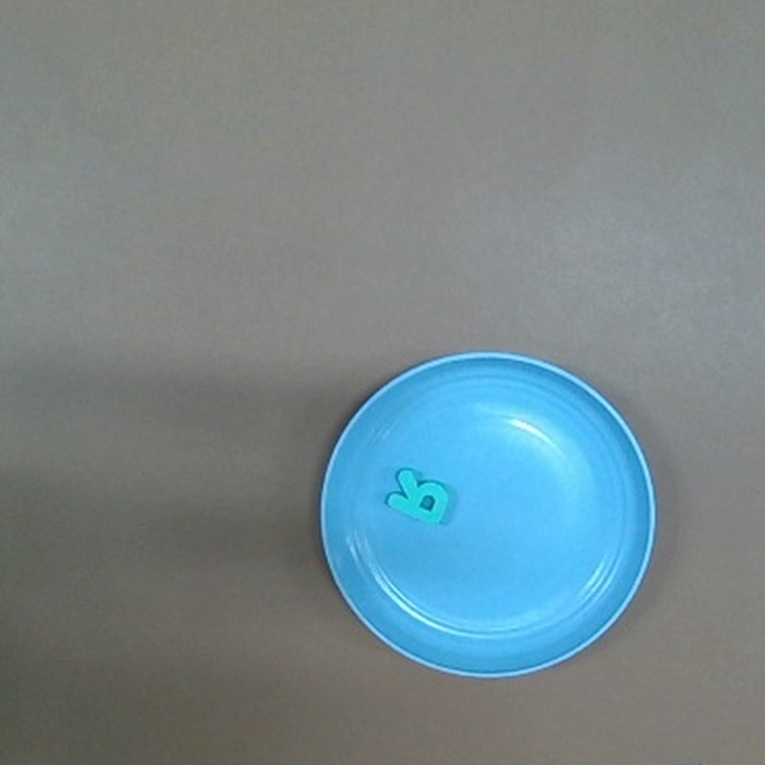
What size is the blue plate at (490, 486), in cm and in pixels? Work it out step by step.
True size ≈ 19.7 cm
Opposite edges: (322, 515), (654, 515)
Size in pixels = 654 - 322 = 332 px
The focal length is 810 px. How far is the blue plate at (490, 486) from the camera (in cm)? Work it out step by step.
Depth = focal length · true size / size in pixels = 810 · 19.7 / 332 = 48.1 cm
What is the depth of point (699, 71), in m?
0.448
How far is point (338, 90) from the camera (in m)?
0.453
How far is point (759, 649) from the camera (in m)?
0.512
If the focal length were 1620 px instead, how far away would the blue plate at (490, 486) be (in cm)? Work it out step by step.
Depth = focal length · true size / size in pixels = 1620 · 19.7 / 332 = 96.1 cm
